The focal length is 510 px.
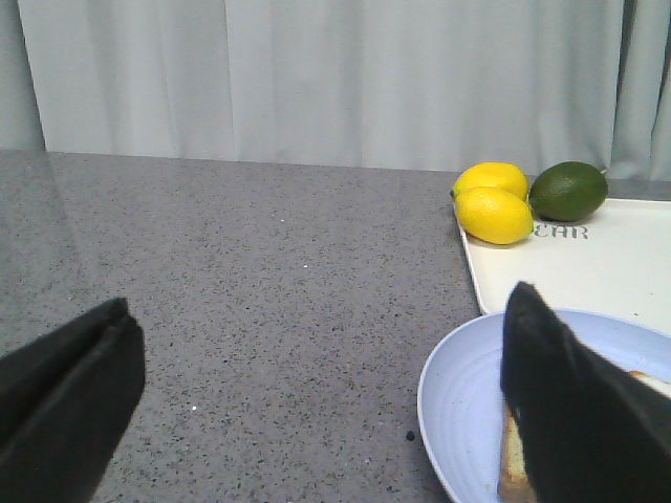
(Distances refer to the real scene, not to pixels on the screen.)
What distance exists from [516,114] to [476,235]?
245 mm

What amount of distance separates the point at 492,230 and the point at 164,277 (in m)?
0.325

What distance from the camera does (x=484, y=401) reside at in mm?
346

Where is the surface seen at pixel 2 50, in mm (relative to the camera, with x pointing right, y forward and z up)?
(-456, 707, 243)

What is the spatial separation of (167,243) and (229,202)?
0.364 ft

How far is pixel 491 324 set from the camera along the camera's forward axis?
38.4cm

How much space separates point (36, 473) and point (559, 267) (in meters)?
0.511

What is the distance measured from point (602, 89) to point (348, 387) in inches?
20.72

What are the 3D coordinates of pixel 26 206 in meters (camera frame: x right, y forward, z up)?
(-0.364, 0.610, 0.025)

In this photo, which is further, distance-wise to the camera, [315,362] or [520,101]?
[520,101]

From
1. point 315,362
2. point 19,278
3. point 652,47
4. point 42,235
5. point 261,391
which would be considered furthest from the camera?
point 652,47

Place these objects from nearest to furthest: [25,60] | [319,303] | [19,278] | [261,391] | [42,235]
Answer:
[261,391]
[319,303]
[19,278]
[42,235]
[25,60]

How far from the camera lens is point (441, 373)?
1.145 feet

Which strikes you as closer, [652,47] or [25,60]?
[652,47]

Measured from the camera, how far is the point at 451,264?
1.673 feet

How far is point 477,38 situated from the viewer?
2.139ft

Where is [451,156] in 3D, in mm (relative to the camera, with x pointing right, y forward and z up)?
(164, 732, 102)

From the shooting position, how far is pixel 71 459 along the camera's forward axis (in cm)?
7.6

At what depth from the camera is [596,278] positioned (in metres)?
0.493

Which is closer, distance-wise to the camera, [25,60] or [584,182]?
[584,182]

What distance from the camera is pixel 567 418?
8.1 cm

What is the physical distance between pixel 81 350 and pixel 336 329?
348mm

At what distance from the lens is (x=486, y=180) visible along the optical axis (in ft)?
1.860
